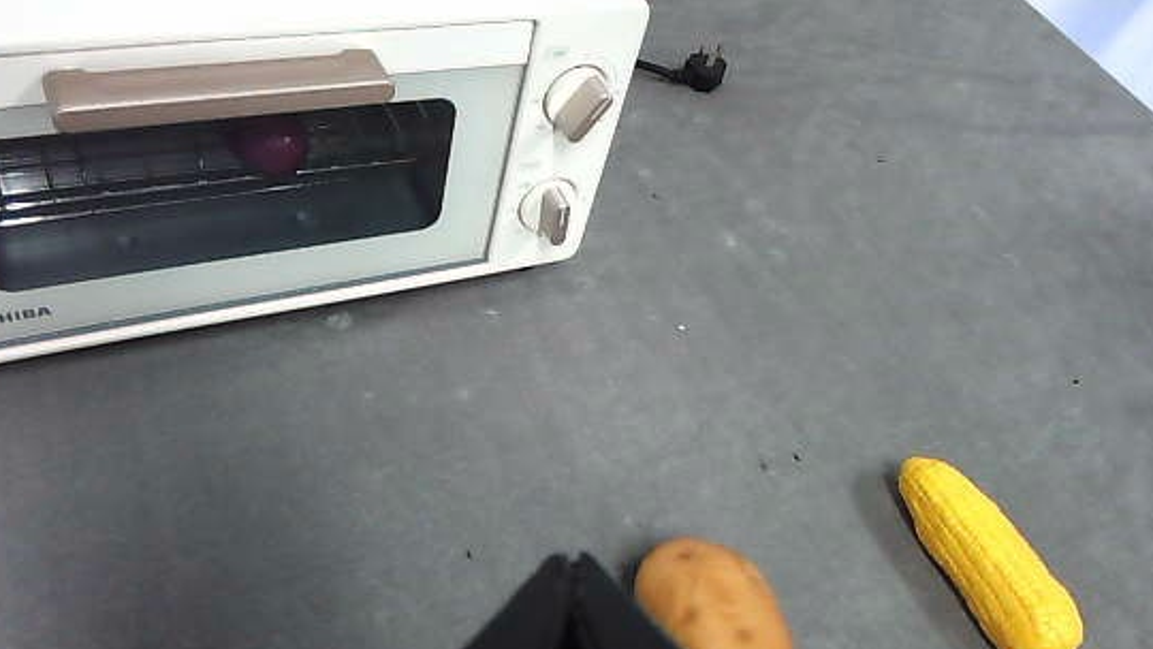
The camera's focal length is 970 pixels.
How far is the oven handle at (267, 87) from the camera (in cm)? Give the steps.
Actual size ≈ 13.2 cm
Opposite edges: (47, 102), (389, 79)
Size in pixels = sqrt((389 - 47)^2 + (102 - 79)^2) = 343 px
Depth = focal length * actual size / size in pixels = 970 * 13.2 / 343 = 37.3 cm
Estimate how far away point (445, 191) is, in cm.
52.6
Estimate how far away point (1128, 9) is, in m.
1.309
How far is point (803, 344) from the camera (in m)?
0.657
